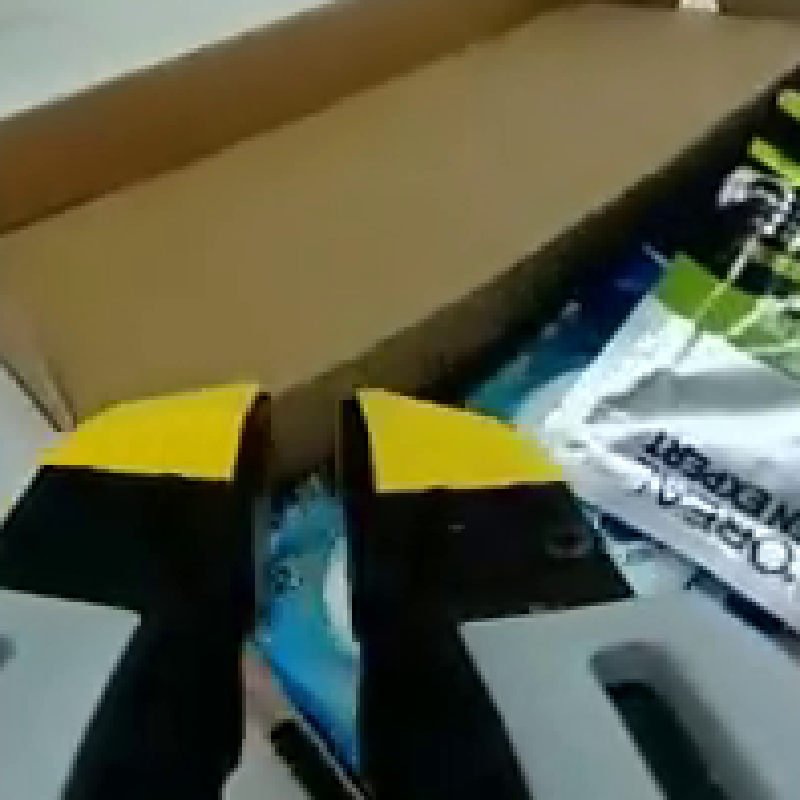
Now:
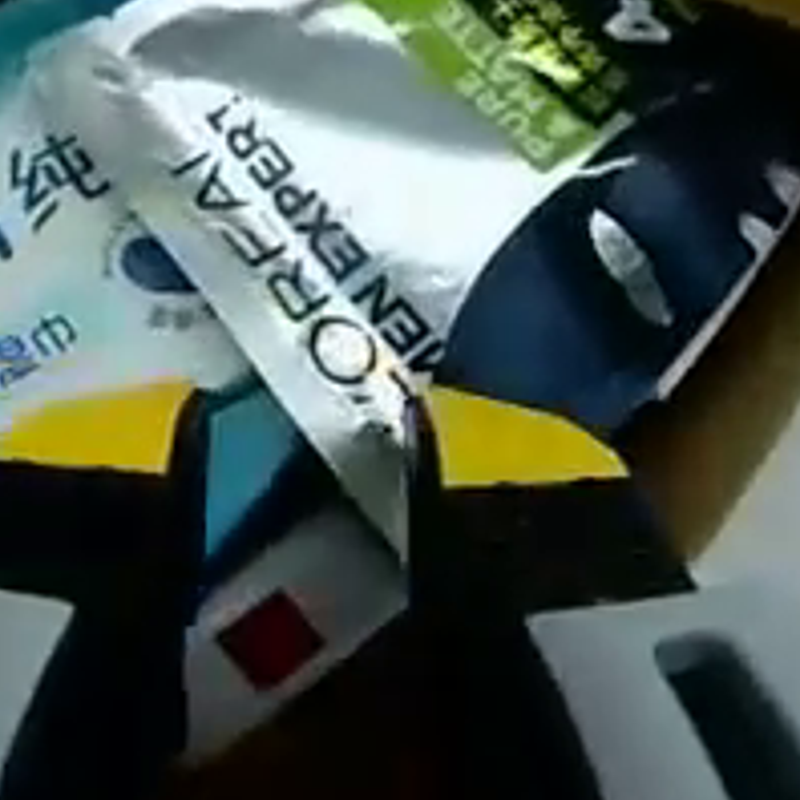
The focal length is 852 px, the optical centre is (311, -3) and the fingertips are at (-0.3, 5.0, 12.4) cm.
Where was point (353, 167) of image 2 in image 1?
[743, 444]
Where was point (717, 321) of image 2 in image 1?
out of view
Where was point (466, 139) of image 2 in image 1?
out of view
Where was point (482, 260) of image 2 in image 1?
out of view
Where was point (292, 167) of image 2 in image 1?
[708, 461]
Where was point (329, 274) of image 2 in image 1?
[750, 515]
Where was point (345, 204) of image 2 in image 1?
[746, 469]
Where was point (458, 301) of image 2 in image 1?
out of view
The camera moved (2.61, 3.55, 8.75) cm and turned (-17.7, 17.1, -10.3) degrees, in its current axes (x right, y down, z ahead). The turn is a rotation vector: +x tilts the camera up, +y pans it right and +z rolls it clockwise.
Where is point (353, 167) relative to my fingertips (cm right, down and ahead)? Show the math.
Same point in image 1: (743, 444)
Lens distortion: too large to triangulate
Depth by eye ~ 14.8 cm
Right of the camera = (x - centre x) * depth / focal length = (353 - 311) * 14.8 / 852 = 0.7 cm
Down from the camera = (y - centre y) * depth / focal length = (167 - (-3)) * 14.8 / 852 = 3.0 cm
From the fingertips = (right, down, depth) - fingertips = (0.7, 3.0, 14.8) - (-0.3, 5.0, 12.4) = (1.0, -2.0, 2.4) cm
Between the fingers? no
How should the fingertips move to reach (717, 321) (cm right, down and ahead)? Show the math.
Same point in image 1: out of view, so can't triangulate
Depth by eye ~ 14.4 cm
Right of the camera ~ 7.9 cm
Down from the camera ~ 6.3 cm
From the fingertips = (right, down, depth) - fingertips = (7.9, 6.3, 14.4) - (-0.3, 5.0, 12.4) = (8.2, 1.3, 2.0) cm
Between the fingers? no
